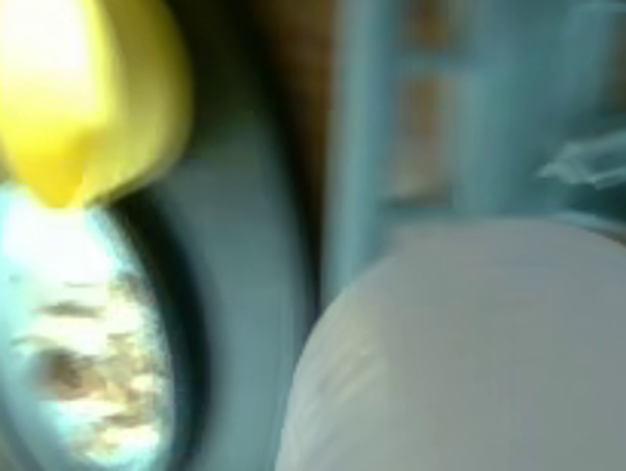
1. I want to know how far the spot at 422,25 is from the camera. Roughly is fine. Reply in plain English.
Depth: 10 inches.
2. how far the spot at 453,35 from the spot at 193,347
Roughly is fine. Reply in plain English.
Straight line: 10 inches.
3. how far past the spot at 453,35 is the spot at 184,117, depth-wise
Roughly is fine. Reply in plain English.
About 7 inches.
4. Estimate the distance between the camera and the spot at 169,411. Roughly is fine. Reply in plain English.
19 inches, roughly.
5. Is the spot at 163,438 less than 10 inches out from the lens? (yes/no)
no
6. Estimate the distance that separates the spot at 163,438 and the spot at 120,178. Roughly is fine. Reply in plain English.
Estimated: 5 inches.
